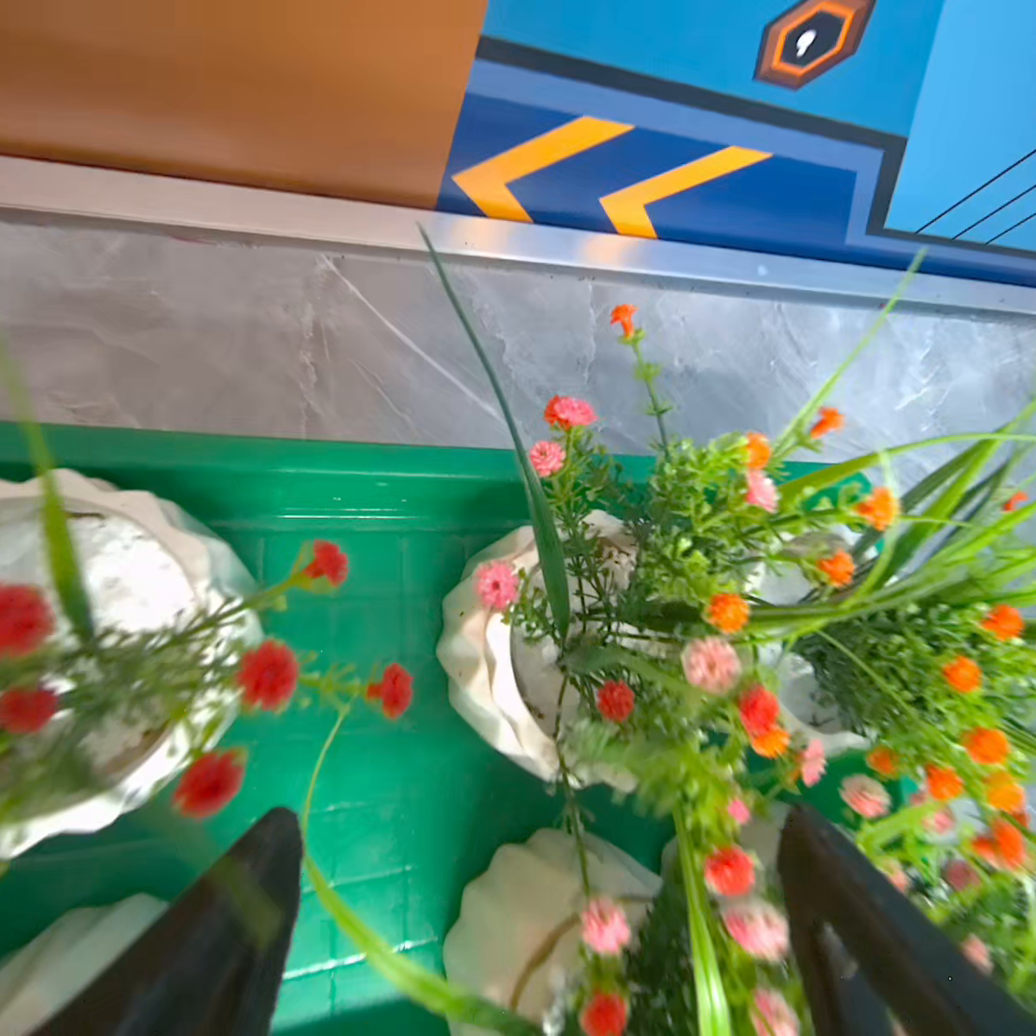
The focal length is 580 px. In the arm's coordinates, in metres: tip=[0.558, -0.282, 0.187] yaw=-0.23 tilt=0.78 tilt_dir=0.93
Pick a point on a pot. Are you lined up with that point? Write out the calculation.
Pot: pixel (523, 913)
Going straight down, the gripper lands at: (403, 727)
Offset right in the picture ≈ 0.038 m
Offset up in the picture ≈ -0.055 m
Picture right, in the arm's axes = (cos(yaw), sin(yaw)) = (cos(-0.23), sin(-0.23)) = (0.974, -0.228)
Picture up, in the arm's axes = (-sin(yaw), cos(yaw)) = (0.228, 0.974)
Move = offset right × picture right + offset up × picture up = 0.038 × (0.974, -0.228) + (-0.055) × (0.228, 0.974) = (0.024, -0.062) m
Target = tip + move = (0.558, -0.282) + (0.024, -0.062) = (0.582, -0.344) m
Distance to move = √(0.024² + (-0.062)²) = 0.066 m
Lined up (within 0.02 m)? 0.066 ≥ 0.02, so no
